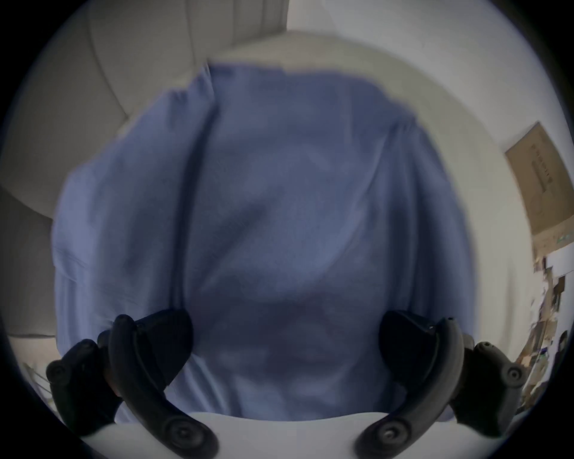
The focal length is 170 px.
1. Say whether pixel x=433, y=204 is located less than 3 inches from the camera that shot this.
No
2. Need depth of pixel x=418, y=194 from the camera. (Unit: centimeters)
12.4 centimeters
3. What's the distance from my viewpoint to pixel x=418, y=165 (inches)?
5.2 inches
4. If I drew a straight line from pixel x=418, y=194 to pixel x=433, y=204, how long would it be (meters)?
0.017 meters
